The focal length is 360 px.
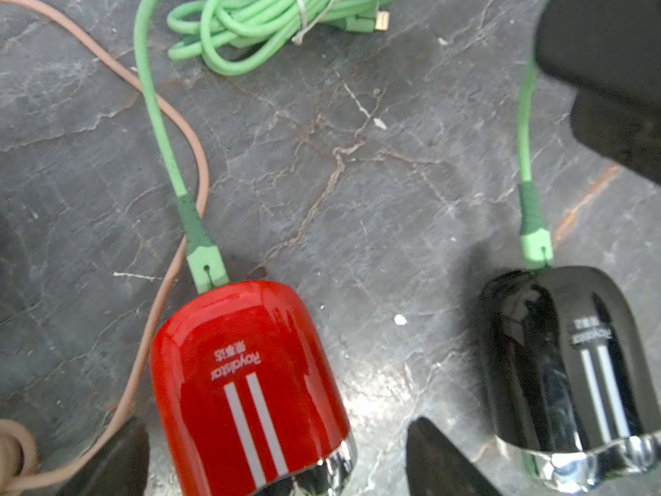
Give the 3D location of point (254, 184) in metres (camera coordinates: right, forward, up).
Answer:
(-0.031, 0.142, 0.024)

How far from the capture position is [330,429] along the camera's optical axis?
11.4 centimetres

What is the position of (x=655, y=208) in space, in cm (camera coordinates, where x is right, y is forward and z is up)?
(15.1, 19.3, 1.9)

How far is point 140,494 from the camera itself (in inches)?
3.49

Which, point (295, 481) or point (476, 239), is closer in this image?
point (295, 481)

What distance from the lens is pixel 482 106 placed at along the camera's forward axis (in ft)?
0.563

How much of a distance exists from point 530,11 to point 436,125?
75 mm

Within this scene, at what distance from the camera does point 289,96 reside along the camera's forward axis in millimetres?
147

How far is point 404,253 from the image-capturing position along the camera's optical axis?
15.8 cm

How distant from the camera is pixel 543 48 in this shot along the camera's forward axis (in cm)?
6.6

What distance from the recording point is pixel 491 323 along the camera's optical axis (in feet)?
0.489

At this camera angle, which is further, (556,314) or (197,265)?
(556,314)

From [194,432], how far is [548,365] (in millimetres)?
119

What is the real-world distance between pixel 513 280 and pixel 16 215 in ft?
0.621

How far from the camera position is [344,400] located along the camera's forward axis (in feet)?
0.485

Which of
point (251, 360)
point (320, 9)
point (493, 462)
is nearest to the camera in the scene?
point (251, 360)

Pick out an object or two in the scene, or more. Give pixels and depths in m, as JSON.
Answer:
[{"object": "red shaver", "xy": [247, 390], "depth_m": 0.107}]
